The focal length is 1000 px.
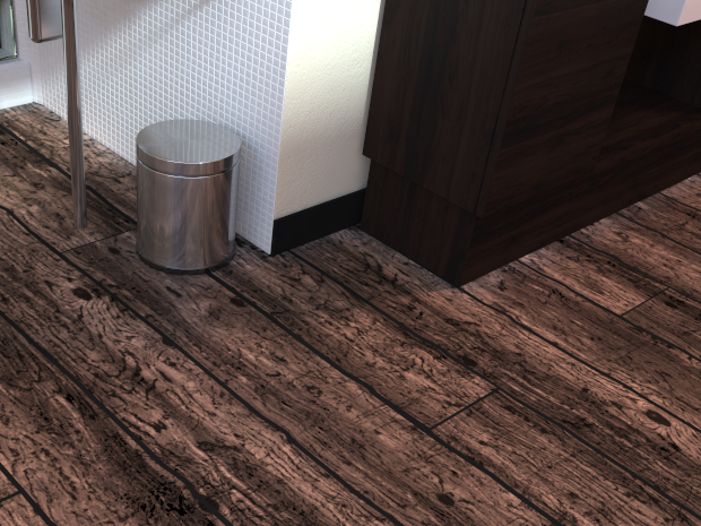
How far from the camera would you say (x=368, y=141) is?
7.46ft

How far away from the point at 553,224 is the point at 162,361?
1023mm

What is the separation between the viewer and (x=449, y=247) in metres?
2.22

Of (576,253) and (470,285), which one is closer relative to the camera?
(470,285)

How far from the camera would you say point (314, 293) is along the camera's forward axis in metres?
2.17

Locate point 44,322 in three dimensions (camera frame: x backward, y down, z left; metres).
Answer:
(-1.98, 0.12, 0.60)

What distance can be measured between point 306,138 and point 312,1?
1.02 ft

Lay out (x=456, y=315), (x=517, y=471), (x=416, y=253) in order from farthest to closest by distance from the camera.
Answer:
(x=416, y=253) → (x=456, y=315) → (x=517, y=471)

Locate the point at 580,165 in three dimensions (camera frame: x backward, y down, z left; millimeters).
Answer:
(-2293, -222, -526)

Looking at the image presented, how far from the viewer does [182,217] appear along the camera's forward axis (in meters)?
2.08

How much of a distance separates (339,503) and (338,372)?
34 cm

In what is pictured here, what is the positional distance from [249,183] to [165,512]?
86 centimetres

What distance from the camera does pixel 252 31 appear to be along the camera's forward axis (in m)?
2.04

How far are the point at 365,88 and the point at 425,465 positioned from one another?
87 cm

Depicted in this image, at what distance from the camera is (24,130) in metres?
2.68

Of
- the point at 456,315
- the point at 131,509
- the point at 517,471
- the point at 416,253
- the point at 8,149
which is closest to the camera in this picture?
the point at 131,509

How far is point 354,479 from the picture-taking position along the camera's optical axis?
5.61 feet

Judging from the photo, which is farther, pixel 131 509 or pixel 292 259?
pixel 292 259

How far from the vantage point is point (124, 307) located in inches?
80.8

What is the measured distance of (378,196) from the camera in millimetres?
2336

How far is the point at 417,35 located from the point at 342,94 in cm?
22

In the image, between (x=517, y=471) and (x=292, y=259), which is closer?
(x=517, y=471)

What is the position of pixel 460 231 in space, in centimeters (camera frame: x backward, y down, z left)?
(-218, -7, -24)
